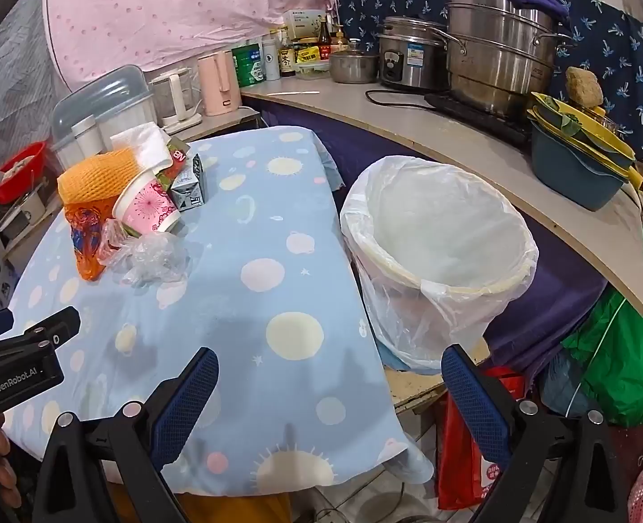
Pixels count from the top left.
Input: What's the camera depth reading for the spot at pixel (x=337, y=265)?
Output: ~12.4 inches
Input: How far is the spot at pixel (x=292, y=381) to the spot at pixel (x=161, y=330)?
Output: ~5.9 inches
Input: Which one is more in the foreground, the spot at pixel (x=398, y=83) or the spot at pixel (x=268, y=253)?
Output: the spot at pixel (x=268, y=253)
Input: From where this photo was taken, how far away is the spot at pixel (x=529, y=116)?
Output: ~13.7 inches
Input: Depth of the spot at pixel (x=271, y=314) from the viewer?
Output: ~10.6 inches
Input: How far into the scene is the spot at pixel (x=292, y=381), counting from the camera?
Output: ~8.7 inches
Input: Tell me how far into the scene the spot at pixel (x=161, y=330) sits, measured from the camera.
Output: ~10.0 inches
